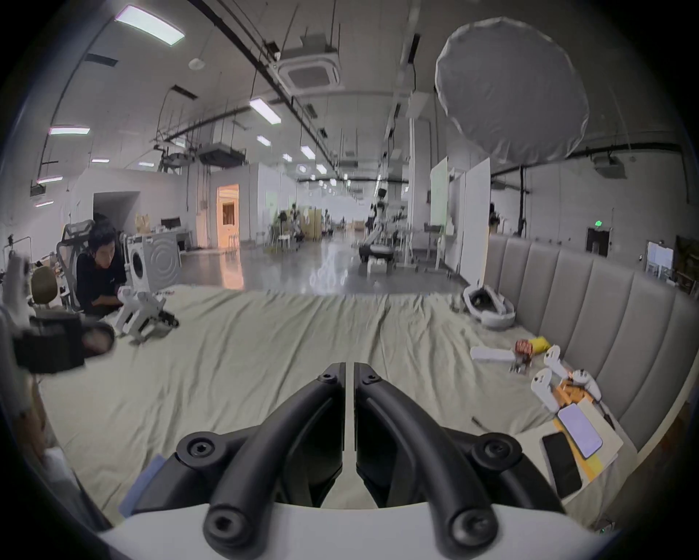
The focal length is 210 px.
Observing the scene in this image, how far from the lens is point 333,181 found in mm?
6729

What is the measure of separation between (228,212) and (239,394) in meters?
7.93

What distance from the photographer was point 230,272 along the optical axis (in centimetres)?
360.2

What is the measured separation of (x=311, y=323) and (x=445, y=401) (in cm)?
51.2

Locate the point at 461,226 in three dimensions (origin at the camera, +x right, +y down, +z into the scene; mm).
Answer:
(1889, -906, 3103)

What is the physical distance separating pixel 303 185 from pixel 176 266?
5768 millimetres

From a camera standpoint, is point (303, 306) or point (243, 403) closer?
point (243, 403)

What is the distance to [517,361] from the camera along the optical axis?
1.496ft

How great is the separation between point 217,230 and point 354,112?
243.44 inches

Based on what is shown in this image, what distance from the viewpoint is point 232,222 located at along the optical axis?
6.60 m

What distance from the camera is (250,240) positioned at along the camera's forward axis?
21.505 ft

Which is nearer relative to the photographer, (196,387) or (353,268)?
(196,387)

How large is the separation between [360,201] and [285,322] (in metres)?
6.67

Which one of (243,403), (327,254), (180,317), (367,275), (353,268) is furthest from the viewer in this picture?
(327,254)

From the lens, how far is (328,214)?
665.6 centimetres

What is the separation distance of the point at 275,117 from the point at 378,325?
17.185 ft

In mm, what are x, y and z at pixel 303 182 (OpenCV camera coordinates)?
(-1646, -3529, 6817)

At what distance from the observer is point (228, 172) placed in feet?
19.62

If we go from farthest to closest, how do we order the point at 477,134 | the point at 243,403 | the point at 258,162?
the point at 258,162 > the point at 477,134 > the point at 243,403

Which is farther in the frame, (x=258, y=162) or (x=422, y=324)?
(x=258, y=162)

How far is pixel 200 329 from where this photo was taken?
0.62 metres

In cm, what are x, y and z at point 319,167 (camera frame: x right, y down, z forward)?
(-110.6, -415.6, 685.7)

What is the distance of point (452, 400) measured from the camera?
1.246 feet
